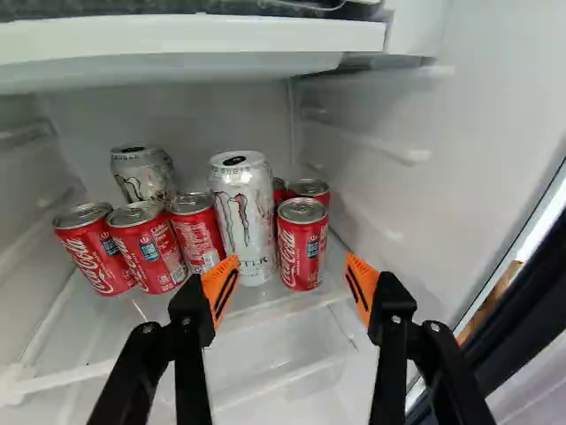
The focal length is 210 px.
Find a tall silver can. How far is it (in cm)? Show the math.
Location: (242, 217)
Endpoints: (218, 224), (274, 212)
Span in pixels = sqrt((274 - 218)^2 + (224 - 212)^2) = 57 px
True span ≈ 6.0 cm
Depth = focal length * true span / span in pixels = 210 * 6.0 / 57 = 22.1 cm
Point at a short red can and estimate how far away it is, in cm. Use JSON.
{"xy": [301, 243], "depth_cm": 22.0}
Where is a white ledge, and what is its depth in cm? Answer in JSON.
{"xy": [187, 41], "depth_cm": 10.9}
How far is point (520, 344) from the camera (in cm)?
14.5
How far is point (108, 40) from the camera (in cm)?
9.8
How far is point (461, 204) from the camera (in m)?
0.16
